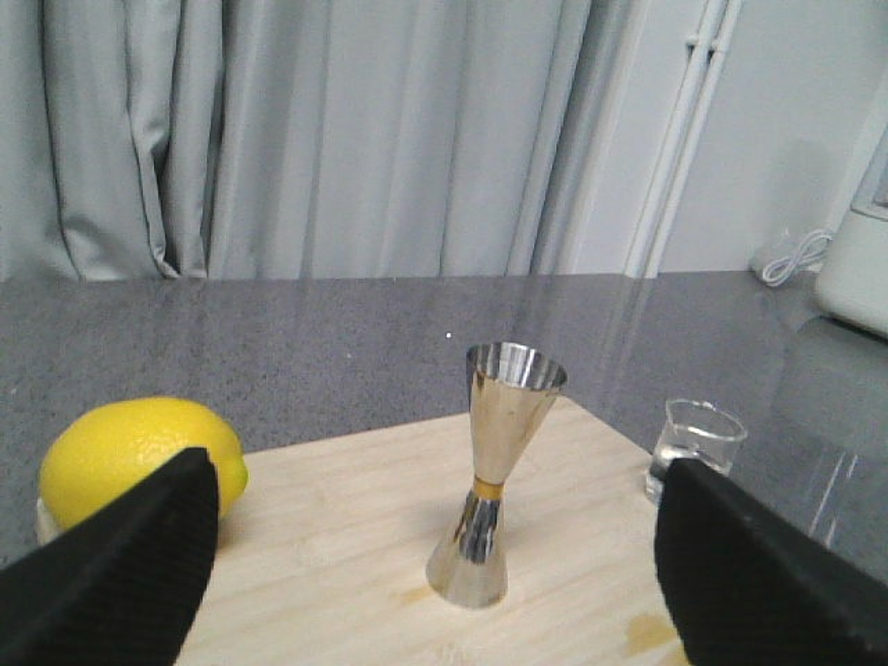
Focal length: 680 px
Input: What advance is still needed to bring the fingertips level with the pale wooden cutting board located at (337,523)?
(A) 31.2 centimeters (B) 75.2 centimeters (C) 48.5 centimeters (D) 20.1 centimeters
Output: (D) 20.1 centimeters
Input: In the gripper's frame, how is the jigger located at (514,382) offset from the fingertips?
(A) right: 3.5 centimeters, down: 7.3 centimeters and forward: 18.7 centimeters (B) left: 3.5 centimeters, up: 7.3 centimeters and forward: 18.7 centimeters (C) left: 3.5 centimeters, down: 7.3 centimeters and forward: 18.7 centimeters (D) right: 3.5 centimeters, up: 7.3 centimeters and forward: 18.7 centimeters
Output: (A) right: 3.5 centimeters, down: 7.3 centimeters and forward: 18.7 centimeters
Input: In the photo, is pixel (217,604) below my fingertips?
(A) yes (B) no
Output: (A) yes
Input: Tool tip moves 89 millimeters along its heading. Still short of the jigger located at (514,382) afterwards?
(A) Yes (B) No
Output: (A) Yes
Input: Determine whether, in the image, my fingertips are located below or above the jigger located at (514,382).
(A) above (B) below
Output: (B) below
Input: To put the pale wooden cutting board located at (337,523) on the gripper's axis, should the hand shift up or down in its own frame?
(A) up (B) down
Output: (B) down
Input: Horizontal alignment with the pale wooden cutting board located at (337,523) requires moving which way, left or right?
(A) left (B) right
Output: (A) left
